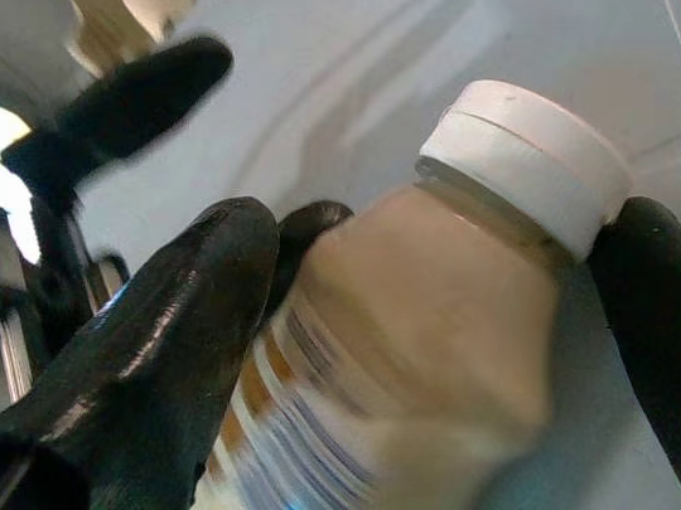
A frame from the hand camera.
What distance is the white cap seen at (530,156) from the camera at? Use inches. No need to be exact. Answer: 3
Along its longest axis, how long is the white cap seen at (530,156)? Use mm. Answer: 35
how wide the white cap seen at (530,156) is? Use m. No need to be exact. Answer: 0.02
